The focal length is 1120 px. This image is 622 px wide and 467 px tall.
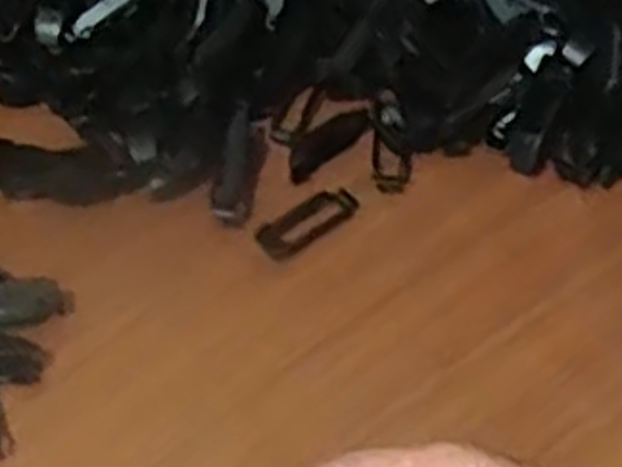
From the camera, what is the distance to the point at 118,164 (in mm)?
537

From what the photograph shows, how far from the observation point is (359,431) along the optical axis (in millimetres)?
474

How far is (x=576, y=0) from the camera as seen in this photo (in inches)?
23.18

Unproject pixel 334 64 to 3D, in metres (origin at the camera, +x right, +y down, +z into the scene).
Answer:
(0.012, -0.086, 0.583)

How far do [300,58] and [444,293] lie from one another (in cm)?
15.2

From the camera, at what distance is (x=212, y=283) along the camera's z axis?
20.58 inches

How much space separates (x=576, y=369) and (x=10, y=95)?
32.1cm

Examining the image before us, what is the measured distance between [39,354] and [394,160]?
20.2 cm

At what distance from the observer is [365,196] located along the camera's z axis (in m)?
0.556

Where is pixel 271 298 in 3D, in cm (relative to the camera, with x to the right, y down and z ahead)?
(-1.8, 3.0, 51.6)

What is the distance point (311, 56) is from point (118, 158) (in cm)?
11.8

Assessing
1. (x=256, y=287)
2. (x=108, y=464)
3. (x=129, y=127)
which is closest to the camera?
(x=108, y=464)

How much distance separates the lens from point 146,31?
605 mm

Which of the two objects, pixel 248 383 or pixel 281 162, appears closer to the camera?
pixel 248 383

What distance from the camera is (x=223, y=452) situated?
1.522 ft

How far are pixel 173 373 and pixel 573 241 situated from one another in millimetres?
202

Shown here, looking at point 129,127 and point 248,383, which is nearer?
point 248,383

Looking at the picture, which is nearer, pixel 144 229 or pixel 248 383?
pixel 248 383

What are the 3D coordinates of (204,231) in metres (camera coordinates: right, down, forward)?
(-0.052, -0.001, 0.543)

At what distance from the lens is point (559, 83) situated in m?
0.582

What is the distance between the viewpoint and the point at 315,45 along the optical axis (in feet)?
1.914

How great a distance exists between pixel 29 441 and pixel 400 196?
0.215m

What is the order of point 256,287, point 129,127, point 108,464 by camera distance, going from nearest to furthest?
point 108,464 → point 256,287 → point 129,127
